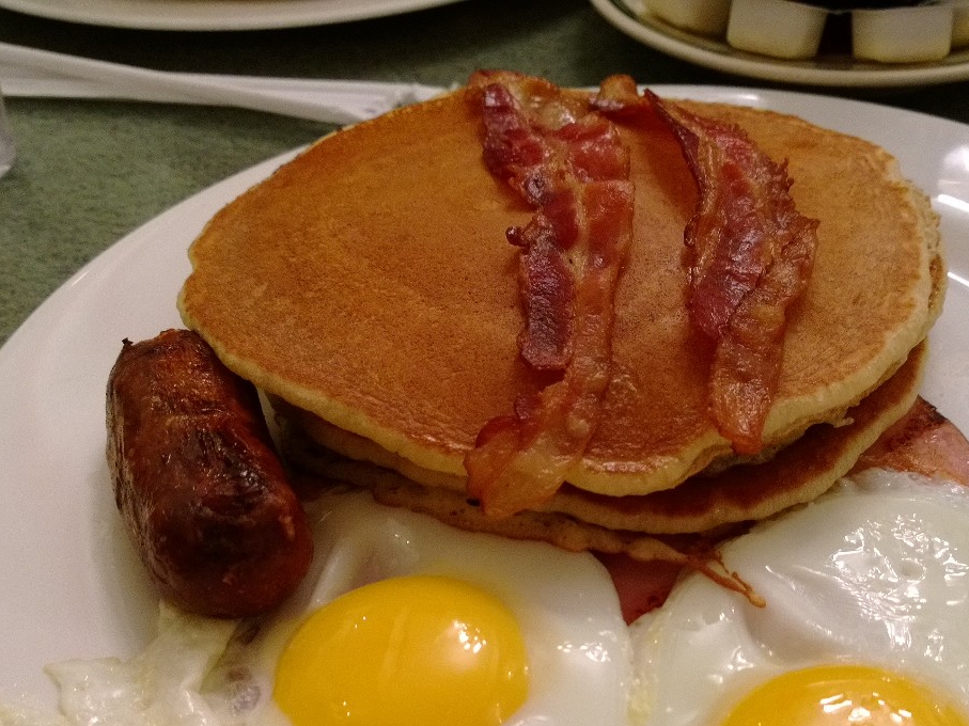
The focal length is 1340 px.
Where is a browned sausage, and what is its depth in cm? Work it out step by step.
Location: (201, 480)
Opposite edges: (145, 341), (256, 613)
Span in the image = √((256 − 145)² + (613 − 341)²) = 294 px
Real span ≈ 5.0 cm
Depth = focal length × real span ÷ span in the image = 1340 × 5.0 ÷ 294 = 22.8 cm
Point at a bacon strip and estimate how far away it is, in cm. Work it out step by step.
Location: (553, 281)
Opposite edges: (543, 501), (560, 93)
Span in the image = √((560 − 543)² + (501 − 93)²) = 408 px
Real span ≈ 8.0 cm
Depth = focal length × real span ÷ span in the image = 1340 × 8.0 ÷ 408 = 26.3 cm
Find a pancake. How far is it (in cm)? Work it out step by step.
Location: (446, 297)
Opposite edges: (184, 292), (937, 297)
Span in the image = √((937 − 184)² + (297 − 292)²) = 753 px
Real span ≈ 14.9 cm
Depth = focal length × real span ÷ span in the image = 1340 × 14.9 ÷ 753 = 26.5 cm
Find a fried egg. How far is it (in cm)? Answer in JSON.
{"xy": [377, 708], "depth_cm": 21.8}
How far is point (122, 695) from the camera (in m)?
0.225
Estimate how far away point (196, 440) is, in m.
0.230
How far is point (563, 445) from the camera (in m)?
0.237
